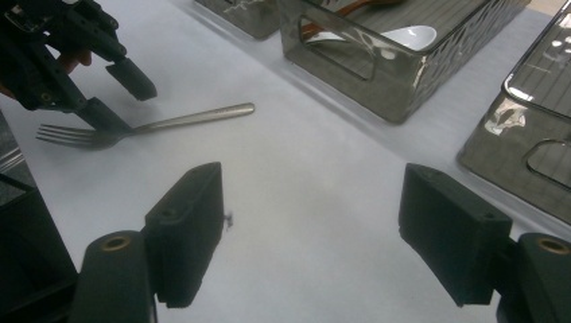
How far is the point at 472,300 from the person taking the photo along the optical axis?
0.072m

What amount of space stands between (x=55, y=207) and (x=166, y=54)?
0.198 m

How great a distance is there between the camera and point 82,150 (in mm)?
273

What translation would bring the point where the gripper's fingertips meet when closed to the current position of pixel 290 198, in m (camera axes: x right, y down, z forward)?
(-0.005, 0.022, 0.116)

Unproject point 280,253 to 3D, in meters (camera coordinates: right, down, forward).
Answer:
(-0.003, 0.065, 0.206)

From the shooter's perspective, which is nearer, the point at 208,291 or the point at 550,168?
the point at 208,291

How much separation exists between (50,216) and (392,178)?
279 mm

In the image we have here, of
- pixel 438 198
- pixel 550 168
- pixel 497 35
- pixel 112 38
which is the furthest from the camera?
pixel 497 35

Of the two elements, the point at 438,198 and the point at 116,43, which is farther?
the point at 116,43

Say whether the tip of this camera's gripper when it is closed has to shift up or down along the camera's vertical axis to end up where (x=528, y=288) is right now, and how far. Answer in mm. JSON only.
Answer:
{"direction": "down", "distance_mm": 18}

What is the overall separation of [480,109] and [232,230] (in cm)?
23.7

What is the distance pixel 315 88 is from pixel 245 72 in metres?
0.079

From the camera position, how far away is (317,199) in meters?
0.225

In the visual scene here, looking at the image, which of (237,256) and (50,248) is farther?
(50,248)

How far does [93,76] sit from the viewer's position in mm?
330

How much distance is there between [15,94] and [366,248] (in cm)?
25.7

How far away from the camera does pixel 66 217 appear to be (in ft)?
0.775

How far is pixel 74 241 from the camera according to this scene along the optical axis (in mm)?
224

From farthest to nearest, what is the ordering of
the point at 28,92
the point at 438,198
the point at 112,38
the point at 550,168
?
the point at 112,38 → the point at 550,168 → the point at 28,92 → the point at 438,198

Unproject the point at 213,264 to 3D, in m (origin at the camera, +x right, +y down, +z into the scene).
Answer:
(-0.050, 0.072, 0.206)

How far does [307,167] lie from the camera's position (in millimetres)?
242

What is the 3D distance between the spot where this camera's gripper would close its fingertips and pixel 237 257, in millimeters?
120

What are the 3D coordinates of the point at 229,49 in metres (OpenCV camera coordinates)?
(-0.064, -0.129, 0.336)

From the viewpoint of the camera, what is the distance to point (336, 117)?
267 millimetres

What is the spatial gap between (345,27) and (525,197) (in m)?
0.177

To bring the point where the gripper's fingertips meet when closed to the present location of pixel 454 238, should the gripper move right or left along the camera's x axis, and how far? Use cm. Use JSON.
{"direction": "right", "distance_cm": 3.5}

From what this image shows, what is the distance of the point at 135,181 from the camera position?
0.819ft
